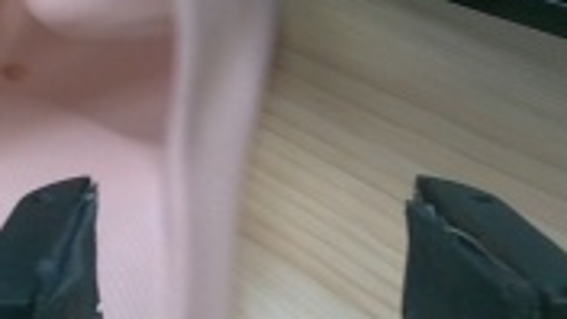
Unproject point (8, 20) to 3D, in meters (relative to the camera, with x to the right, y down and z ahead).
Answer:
(-0.092, -0.046, 0.226)

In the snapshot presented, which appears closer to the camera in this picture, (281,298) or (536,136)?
(281,298)

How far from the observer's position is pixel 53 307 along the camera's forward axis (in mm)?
72

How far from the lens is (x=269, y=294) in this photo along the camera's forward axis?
190 mm

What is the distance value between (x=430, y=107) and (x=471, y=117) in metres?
0.013

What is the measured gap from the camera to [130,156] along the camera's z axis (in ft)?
0.748

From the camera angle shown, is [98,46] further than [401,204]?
Yes

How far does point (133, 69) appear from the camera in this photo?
242mm

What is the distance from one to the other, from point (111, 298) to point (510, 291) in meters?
0.138

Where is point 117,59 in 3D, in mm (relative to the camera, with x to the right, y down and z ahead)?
(-59, -35, 242)

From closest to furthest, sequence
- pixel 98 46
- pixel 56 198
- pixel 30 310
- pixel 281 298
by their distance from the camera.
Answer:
pixel 30 310 → pixel 56 198 → pixel 281 298 → pixel 98 46

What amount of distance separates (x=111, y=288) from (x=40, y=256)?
0.390 feet

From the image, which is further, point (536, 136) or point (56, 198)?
point (536, 136)

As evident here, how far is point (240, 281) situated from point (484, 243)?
0.388ft

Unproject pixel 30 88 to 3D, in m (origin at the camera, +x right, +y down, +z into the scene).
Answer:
(-0.088, -0.025, 0.235)

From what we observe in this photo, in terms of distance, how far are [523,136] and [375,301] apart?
2.98 inches

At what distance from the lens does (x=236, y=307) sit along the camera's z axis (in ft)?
0.612

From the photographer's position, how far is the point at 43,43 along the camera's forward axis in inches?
9.40

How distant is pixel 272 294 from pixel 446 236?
0.362ft

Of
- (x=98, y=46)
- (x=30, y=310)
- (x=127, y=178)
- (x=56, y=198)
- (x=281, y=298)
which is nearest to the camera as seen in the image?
(x=30, y=310)

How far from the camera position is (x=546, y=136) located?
225mm

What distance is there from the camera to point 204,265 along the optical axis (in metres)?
0.196

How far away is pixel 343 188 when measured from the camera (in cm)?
21.4
